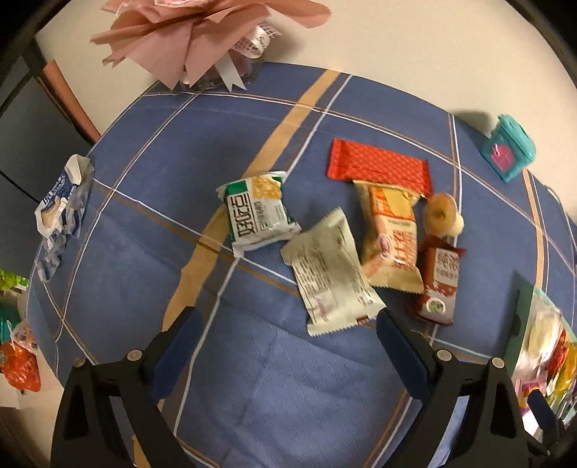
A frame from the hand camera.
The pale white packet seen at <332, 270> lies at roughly sixteen centimetres from the camera.
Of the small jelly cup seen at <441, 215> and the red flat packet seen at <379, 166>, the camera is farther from the red flat packet.
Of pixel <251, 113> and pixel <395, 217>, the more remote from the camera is pixel <251, 113>.
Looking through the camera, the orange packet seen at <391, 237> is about sixteen centimetres away.
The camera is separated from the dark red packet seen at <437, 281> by sixteen centimetres.
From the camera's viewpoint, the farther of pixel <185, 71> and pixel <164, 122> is pixel <164, 122>.
